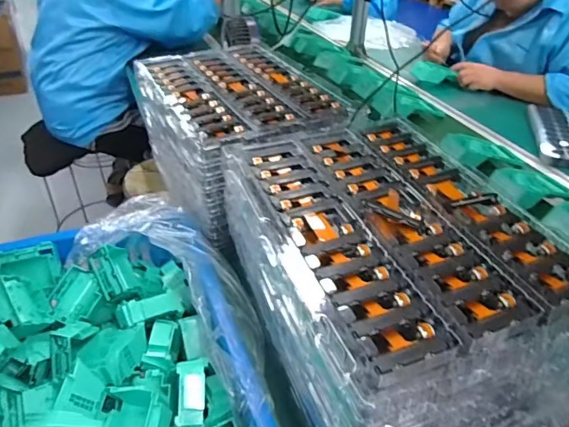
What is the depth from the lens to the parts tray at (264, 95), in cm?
76.0
